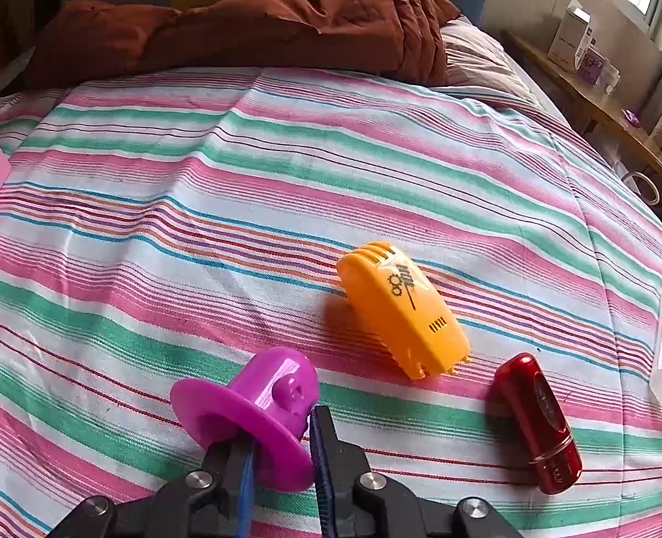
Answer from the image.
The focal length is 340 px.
[INFO] depth at the spot at pixel (310,301) (cm): 16
[INFO] depth at the spot at pixel (185,489) (cm): 6
[INFO] depth at the striped bed at (270,170) (cm): 21
[INFO] depth at the spot at pixel (181,350) (cm): 13
[INFO] depth at the spot at pixel (290,86) (cm): 28
[INFO] depth at the glossy red capsule-shaped case at (538,423) (cm): 12
[INFO] est. distance the spot at pixel (366,191) to the glossy red capsule-shaped case at (538,423) (cm): 16
